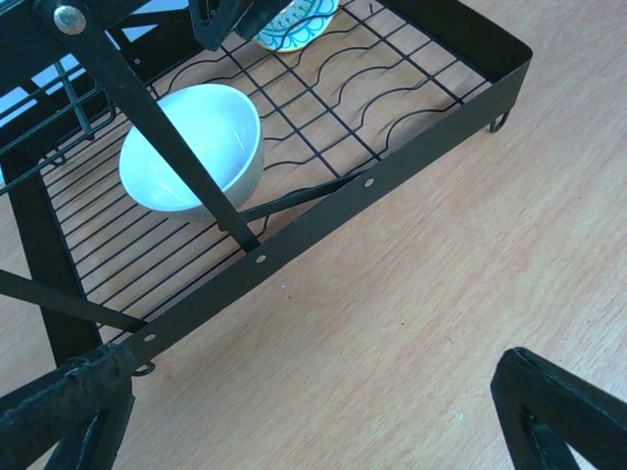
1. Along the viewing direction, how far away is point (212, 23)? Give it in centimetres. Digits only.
22.6
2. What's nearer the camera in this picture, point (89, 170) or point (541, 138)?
point (541, 138)
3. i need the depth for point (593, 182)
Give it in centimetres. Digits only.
30.5
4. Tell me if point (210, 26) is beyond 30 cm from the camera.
no
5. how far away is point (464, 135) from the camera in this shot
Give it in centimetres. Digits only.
31.3
